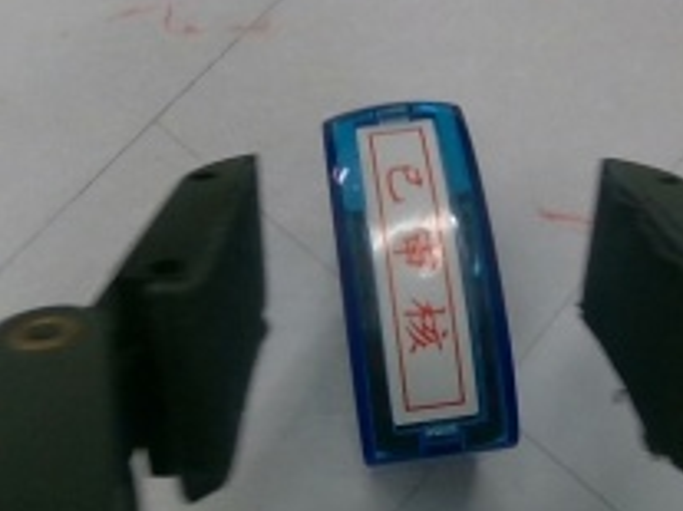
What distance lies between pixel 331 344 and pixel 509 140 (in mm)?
57

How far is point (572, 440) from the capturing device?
5.20 inches

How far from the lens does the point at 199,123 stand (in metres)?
0.16

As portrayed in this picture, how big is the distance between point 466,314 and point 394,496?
0.168 feet

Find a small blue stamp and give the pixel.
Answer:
(417, 288)

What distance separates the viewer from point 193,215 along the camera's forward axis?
0.09 meters

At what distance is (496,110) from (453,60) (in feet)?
0.05

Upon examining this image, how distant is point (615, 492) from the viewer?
0.423ft

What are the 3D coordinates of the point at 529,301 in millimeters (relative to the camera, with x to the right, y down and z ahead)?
(37, 9, 140)

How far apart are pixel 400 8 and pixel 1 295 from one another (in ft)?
0.34

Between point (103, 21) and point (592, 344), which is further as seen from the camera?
point (103, 21)

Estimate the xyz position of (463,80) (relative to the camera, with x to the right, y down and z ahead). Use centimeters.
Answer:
(2.7, -3.8, 15.6)

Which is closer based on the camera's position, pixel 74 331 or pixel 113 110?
pixel 74 331

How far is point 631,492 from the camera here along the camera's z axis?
0.13 meters

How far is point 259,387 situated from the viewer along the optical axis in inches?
5.47

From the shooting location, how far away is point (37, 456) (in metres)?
0.06

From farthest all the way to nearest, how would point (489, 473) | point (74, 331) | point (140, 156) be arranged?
1. point (140, 156)
2. point (489, 473)
3. point (74, 331)

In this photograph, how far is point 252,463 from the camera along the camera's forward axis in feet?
0.44
